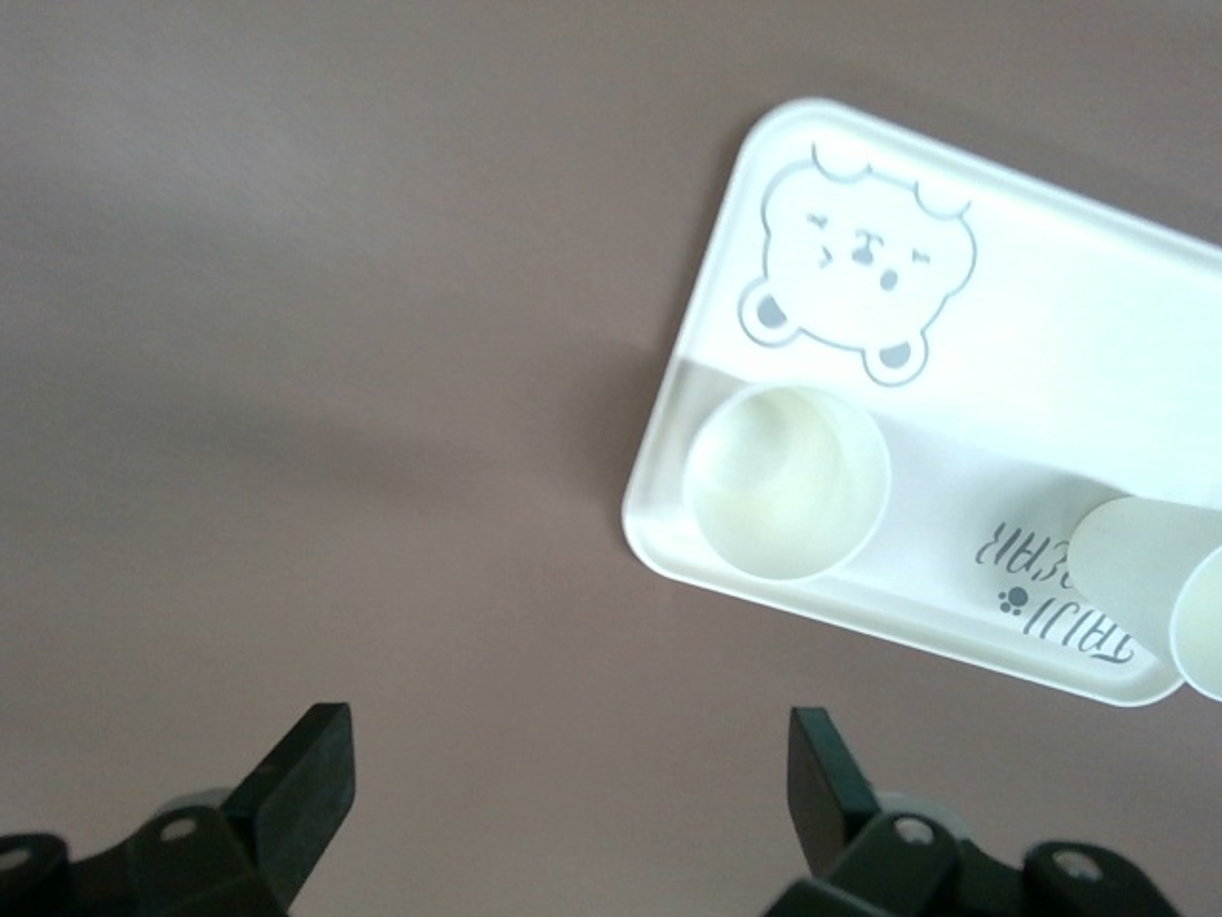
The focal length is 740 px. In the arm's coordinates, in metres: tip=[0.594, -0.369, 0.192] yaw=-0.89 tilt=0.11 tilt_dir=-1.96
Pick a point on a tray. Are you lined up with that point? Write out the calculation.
Tray: at (1127, 308)
Spot straight below the gripper: (573, 521)
Gap right in the image ≈ 0.264 m
Gap up in the image ≈ 0.096 m
Image right, in the arm's axes = (cos(yaw), sin(yaw)) = (cos(-0.89), sin(-0.89)) = (0.629, -0.777)
Image up, in the arm's axes = (-sin(yaw), cos(yaw)) = (0.777, 0.629)
Move = gap right × image right + gap up × image up = 0.264 × (0.629, -0.777) + 0.096 × (0.777, 0.629) = (0.241, -0.145) m
Target = tip + move = (0.594, -0.369) + (0.241, -0.145) = (0.835, -0.514) m
Length of the move = √(0.241² + (-0.145)²) = 0.281 m
Lined up (within 0.02 m)? 0.281 ≥ 0.02, so no
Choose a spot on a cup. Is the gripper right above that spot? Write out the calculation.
Cup: at (787, 482)
Spot straight below the gripper: (573, 521)
Gap right in the image ≈ 0.101 m
Gap up in the image ≈ 0.018 m
Image right, in the arm's axes = (cos(yaw), sin(yaw)) = (cos(-0.89), sin(-0.89)) = (0.629, -0.777)
Image up, in the arm's axes = (-sin(yaw), cos(yaw)) = (0.777, 0.629)
Move = gap right × image right + gap up × image up = 0.101 × (0.629, -0.777) + 0.018 × (0.777, 0.629) = (0.078, -0.067) m
Target = tip + move = (0.594, -0.369) + (0.078, -0.067) = (0.672, -0.436) m
Length of the move = √(0.078² + (-0.067)²) = 0.103 m
Lined up (within 0.02 m)? 0.103 ≥ 0.02, so no
